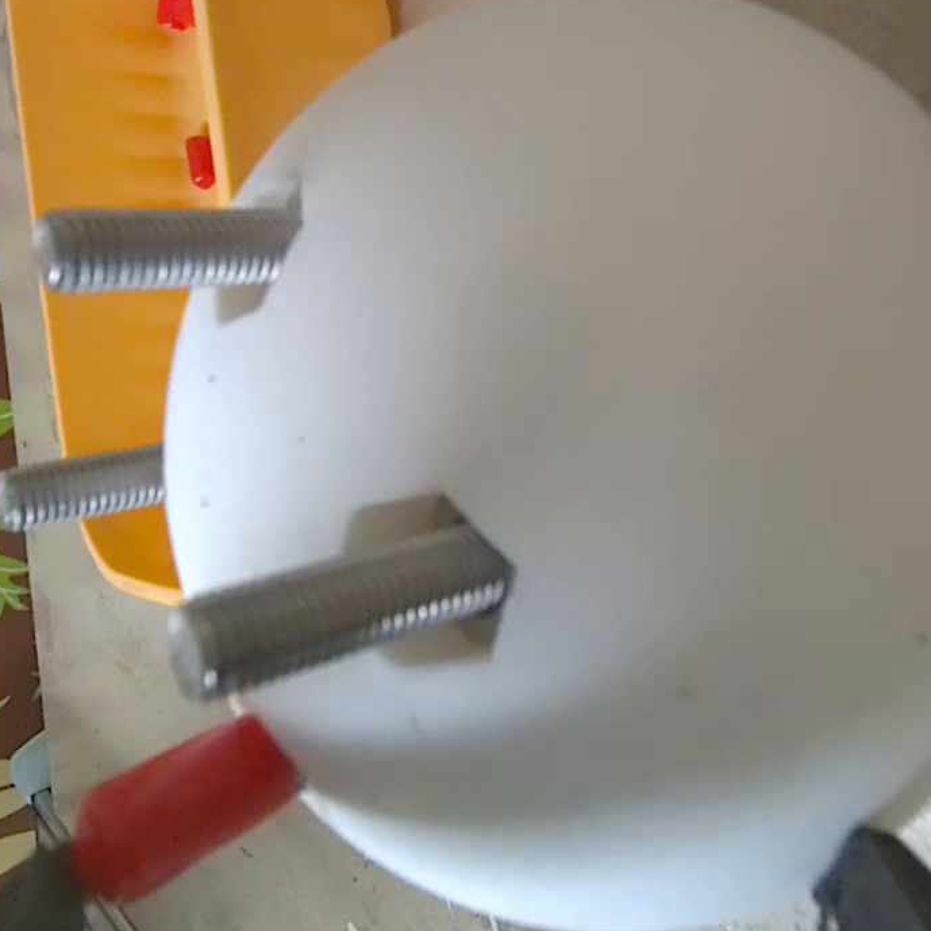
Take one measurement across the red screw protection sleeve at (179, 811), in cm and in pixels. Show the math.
Real span ~ 1.1 cm
Edge pixels: (147, 762), (207, 855)
Apparent span = sqrt((207 - 147)**2 + (855 - 762)**2) = 111 px
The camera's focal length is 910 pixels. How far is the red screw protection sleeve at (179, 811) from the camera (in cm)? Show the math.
Depth = focal length * real span / apparent span = 910 * 1.1 / 111 = 9.0 cm
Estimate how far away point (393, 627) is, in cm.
7.8
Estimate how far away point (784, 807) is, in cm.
8.4
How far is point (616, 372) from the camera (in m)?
0.08
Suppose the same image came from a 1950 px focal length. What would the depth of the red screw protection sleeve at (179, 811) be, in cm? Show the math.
Depth = focal length * real span / apparent span = 1950 * 1.1 / 111 = 19.3 cm
